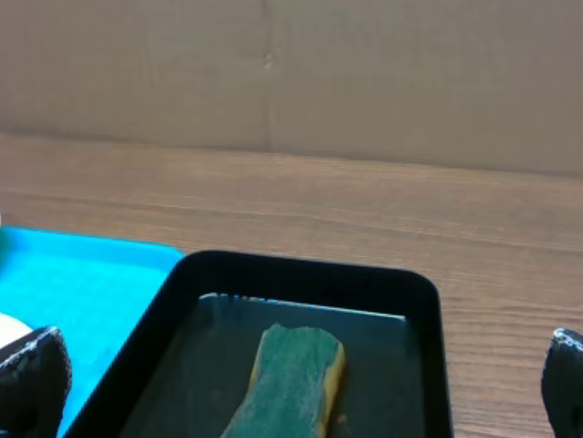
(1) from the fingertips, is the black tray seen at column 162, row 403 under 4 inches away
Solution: no
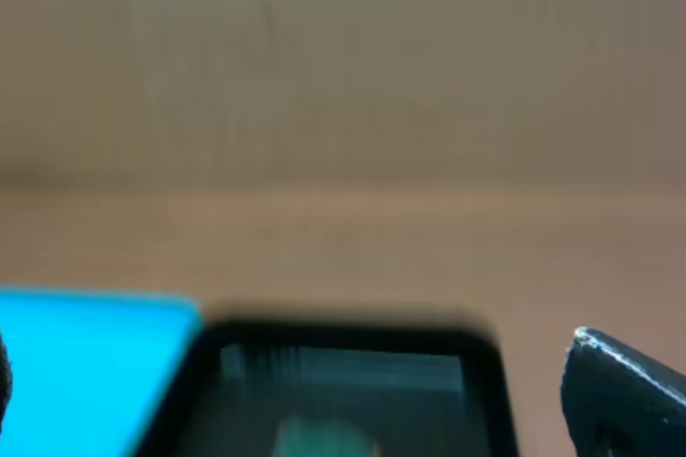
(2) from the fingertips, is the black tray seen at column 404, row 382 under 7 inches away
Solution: no
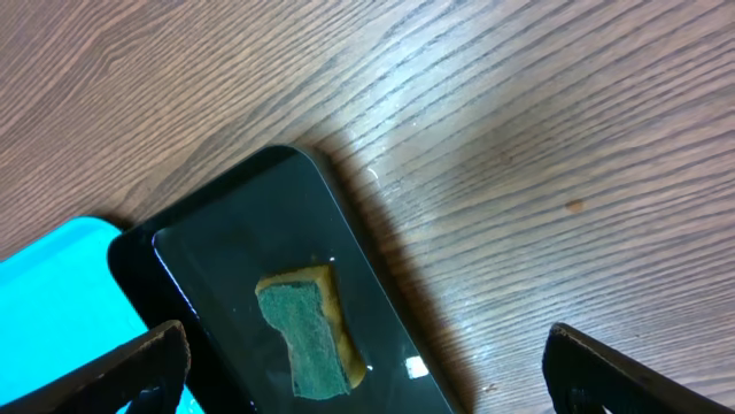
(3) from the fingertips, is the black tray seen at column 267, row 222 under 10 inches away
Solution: yes
